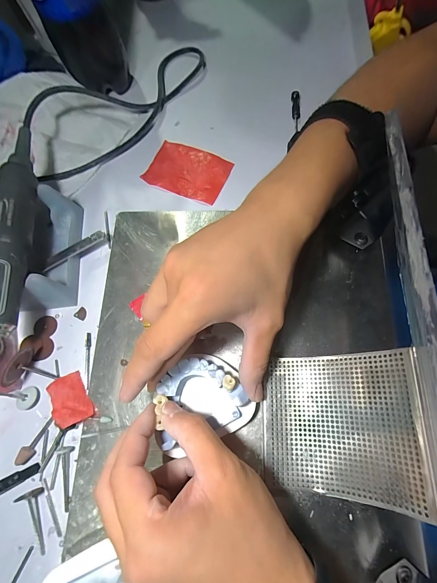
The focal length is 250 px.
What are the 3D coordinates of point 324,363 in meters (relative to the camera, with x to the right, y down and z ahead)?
(0.086, 0.059, 0.188)

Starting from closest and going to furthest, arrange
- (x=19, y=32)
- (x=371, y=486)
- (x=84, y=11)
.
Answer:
1. (x=371, y=486)
2. (x=84, y=11)
3. (x=19, y=32)

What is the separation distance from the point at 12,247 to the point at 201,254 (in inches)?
6.54

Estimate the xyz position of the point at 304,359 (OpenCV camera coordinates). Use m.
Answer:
(0.072, 0.059, 0.198)

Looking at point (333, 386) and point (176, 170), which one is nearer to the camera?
point (333, 386)

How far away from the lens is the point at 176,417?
165mm

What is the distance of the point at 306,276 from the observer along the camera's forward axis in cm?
23.7

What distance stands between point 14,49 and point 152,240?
26.0cm

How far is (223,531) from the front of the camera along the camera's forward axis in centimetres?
11.5

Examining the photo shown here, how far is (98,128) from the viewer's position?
0.327 m

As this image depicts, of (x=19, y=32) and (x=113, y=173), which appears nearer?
(x=113, y=173)

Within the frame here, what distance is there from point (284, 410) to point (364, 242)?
15.9 centimetres

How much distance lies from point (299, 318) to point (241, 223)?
0.107m

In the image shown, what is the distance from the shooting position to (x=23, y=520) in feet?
0.635

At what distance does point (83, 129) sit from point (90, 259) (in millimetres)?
158

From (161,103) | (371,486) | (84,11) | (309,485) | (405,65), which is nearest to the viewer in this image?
(371,486)

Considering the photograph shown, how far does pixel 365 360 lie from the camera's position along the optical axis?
0.168m

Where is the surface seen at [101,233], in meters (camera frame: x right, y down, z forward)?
(-0.108, -0.050, 0.266)

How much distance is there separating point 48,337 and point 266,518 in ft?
0.765

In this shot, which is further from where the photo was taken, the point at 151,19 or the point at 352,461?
the point at 151,19

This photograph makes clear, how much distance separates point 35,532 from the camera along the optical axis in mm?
189

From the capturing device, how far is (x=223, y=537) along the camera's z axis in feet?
0.371

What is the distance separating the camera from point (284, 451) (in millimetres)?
176
